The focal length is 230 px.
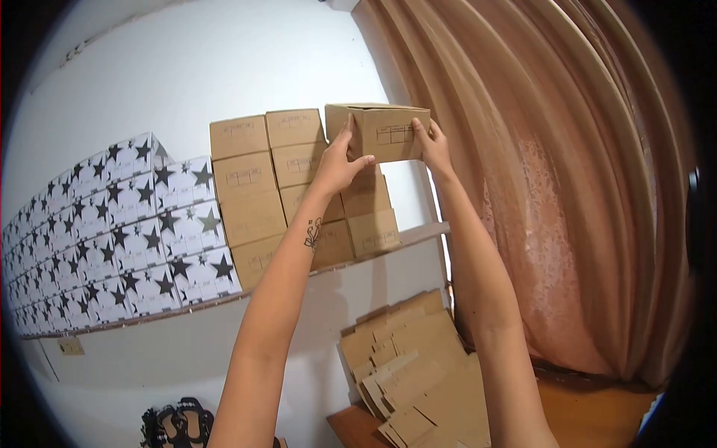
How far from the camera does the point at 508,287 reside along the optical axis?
0.221 metres

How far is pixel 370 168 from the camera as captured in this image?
60.4 centimetres

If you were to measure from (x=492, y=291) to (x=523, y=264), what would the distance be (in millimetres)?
546

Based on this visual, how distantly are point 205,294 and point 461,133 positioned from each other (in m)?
0.929

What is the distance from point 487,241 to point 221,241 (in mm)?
482

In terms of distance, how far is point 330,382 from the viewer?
2.577ft

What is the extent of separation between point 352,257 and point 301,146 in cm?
29.6

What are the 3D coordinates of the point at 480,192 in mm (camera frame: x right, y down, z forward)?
(475, -121, 753)

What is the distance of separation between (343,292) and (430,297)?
0.421m

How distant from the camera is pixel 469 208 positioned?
0.980ft

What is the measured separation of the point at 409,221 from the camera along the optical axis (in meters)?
1.001

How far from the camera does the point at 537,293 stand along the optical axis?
55.8 cm

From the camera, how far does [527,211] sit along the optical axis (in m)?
0.568

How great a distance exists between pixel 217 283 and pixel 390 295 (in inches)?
27.50

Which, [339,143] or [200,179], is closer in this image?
[339,143]

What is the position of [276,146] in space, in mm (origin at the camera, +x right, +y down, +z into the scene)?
(-175, -182, 494)

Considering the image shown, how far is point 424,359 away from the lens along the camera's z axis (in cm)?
79.9

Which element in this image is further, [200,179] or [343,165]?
[200,179]

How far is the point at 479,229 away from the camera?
0.913ft

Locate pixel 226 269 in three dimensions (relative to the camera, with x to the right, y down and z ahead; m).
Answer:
(-0.267, 0.095, 0.431)
